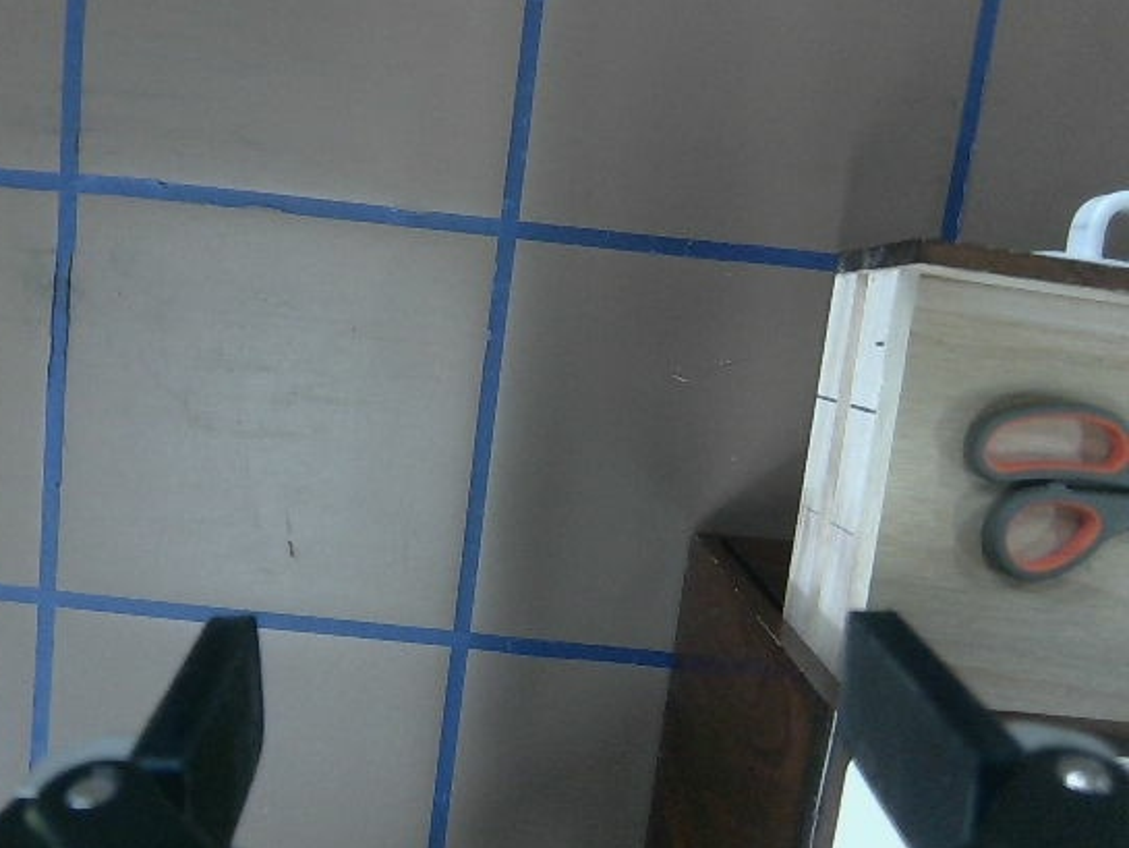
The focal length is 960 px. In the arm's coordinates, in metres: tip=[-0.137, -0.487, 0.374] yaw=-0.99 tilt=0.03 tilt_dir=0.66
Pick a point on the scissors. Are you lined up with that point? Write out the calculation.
Scissors: at (1057, 453)
Spot straight below the gripper: (496, 416)
Error right in the picture ≈ 0.239 m
Error up in the picture ≈ -0.001 m
Picture right, in the arm's axes = (cos(yaw), sin(yaw)) = (cos(-0.99), sin(-0.99)) = (0.549, -0.836)
Picture up, in the arm's axes = (-sin(yaw), cos(yaw)) = (0.836, 0.549)
Move = error right × picture right + error up × picture up = 0.239 × (0.549, -0.836) + (-0.001) × (0.836, 0.549) = (0.130, -0.200) m
Target = tip + move = (-0.137, -0.487) + (0.130, -0.200) = (-0.007, -0.687) m
Length of the move = √(0.130² + (-0.200)²) = 0.239 m
Lined up (within 0.02 m)? 0.239 ≥ 0.02, so no
